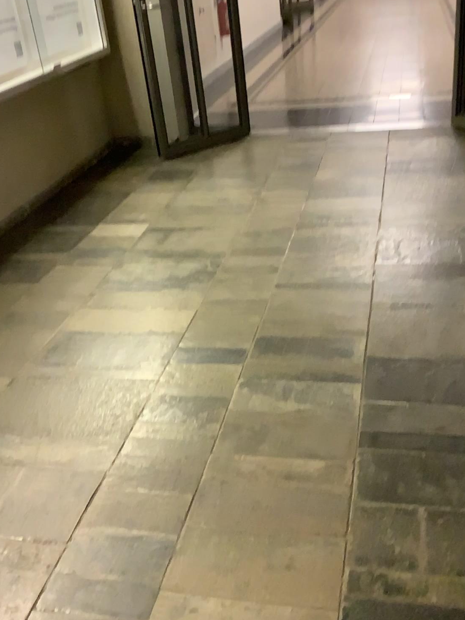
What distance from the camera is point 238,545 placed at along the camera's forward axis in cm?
180

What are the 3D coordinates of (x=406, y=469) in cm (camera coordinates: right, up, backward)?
(51, -47, -197)

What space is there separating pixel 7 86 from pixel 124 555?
309 centimetres

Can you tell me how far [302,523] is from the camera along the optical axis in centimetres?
184

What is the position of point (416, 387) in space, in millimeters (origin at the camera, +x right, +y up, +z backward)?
(634, -268, -2305)

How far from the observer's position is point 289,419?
2246 mm

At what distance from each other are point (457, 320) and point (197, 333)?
3.47ft

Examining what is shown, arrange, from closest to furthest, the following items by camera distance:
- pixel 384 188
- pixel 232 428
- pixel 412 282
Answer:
pixel 232 428
pixel 412 282
pixel 384 188

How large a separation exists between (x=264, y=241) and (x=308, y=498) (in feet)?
6.19

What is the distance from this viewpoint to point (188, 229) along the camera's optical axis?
3.86 m

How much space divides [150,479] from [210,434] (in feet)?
0.84

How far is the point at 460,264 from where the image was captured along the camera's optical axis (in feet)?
10.2

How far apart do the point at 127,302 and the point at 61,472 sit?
114 cm

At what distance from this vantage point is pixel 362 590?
1.63 meters

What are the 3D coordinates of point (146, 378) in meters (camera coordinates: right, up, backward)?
(-0.32, -0.26, -2.56)

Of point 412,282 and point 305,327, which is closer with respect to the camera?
point 305,327

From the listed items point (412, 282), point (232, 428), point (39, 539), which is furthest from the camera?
point (412, 282)

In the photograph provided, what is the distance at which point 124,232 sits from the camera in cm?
392

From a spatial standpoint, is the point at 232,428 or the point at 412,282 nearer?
the point at 232,428

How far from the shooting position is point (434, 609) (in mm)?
1559

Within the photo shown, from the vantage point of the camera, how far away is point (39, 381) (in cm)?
263

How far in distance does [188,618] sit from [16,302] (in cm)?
207

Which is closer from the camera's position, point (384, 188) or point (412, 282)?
point (412, 282)
